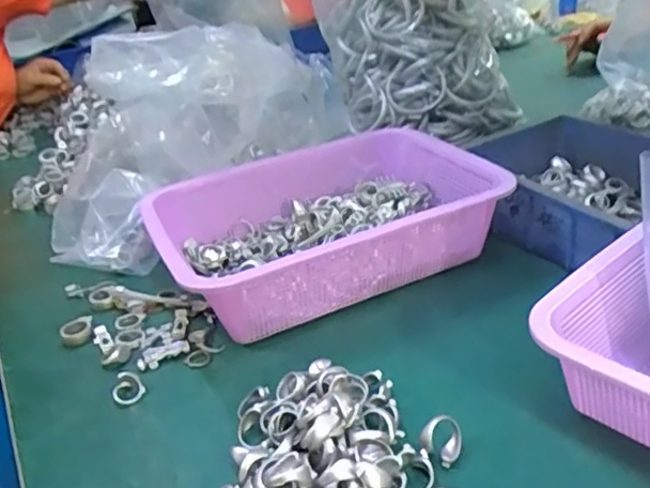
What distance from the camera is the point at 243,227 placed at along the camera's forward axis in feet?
2.12

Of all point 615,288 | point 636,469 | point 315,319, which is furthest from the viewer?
point 315,319

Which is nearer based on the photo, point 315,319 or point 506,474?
point 506,474

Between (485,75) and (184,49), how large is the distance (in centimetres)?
35.1

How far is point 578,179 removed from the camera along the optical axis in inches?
25.35

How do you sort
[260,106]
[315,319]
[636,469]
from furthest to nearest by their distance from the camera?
[260,106] > [315,319] > [636,469]

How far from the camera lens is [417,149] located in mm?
645

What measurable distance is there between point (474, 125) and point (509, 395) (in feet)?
1.34

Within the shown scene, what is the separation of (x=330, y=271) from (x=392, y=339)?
0.261 ft

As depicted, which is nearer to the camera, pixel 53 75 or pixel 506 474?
pixel 506 474

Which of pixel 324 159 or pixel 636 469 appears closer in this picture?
pixel 636 469

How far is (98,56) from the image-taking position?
68.4 centimetres

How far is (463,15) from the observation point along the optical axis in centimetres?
75.2

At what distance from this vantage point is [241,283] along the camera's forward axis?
0.45m

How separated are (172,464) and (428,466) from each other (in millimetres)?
164

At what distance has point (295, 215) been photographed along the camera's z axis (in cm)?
63.3

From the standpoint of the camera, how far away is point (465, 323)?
0.51 m

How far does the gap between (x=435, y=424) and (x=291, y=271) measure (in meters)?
0.18

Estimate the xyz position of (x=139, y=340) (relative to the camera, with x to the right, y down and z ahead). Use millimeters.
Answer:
(-153, 80, 531)

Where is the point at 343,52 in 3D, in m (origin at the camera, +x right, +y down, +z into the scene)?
(0.024, -0.238, 0.784)

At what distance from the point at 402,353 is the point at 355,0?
482 millimetres

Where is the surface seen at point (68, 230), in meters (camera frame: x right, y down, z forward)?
(-0.273, -0.014, 0.689)

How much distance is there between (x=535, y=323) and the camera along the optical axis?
1.230 ft
